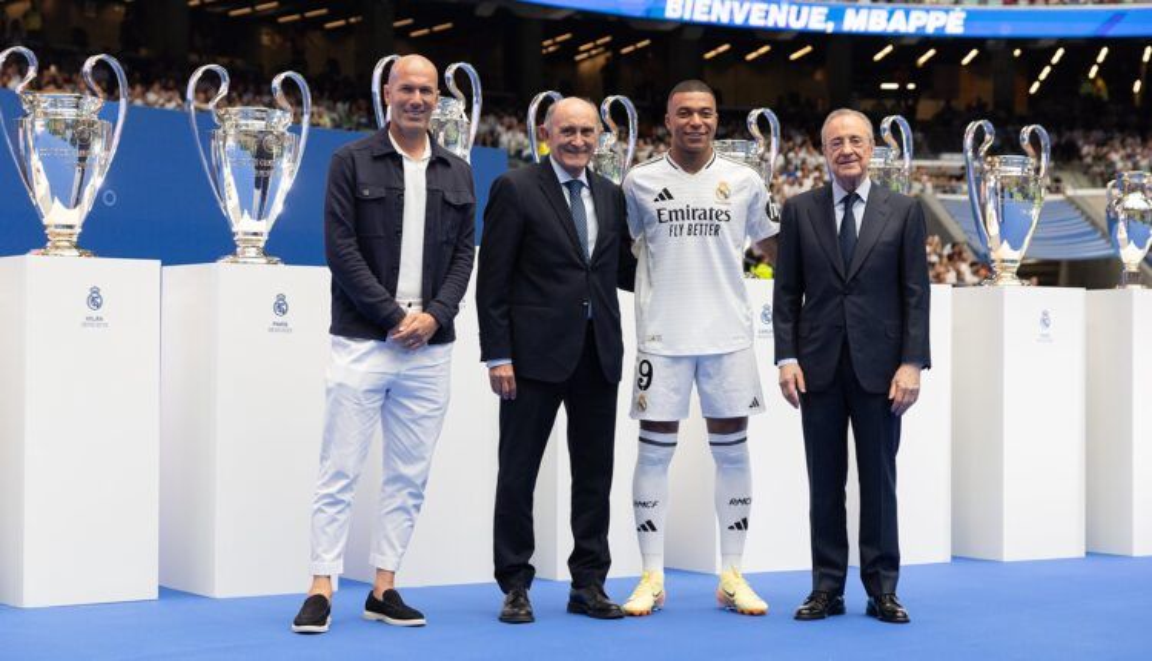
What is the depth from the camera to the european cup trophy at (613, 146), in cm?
630.9
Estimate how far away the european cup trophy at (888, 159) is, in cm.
661.7
